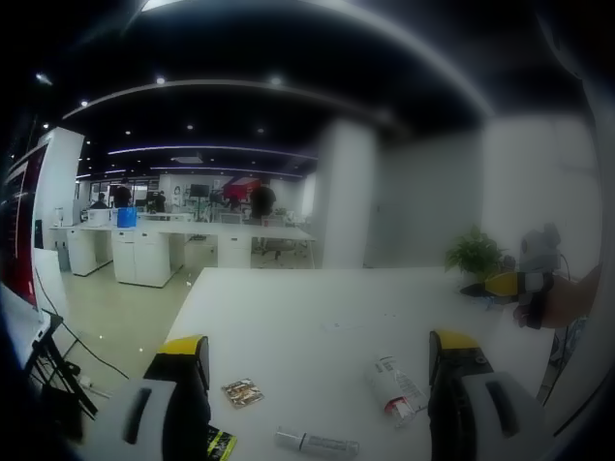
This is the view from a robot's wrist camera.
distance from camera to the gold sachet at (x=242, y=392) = 0.3 m.
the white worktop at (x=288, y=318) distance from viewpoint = 0.6 m.
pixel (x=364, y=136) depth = 3.1 m.
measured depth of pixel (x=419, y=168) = 3.4 m.
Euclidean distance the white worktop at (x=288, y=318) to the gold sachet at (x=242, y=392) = 0.3 m.
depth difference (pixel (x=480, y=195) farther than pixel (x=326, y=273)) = 1.0 m.
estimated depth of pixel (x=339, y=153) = 3.0 m.
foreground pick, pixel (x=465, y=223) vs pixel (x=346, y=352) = Pixel (x=346, y=352).
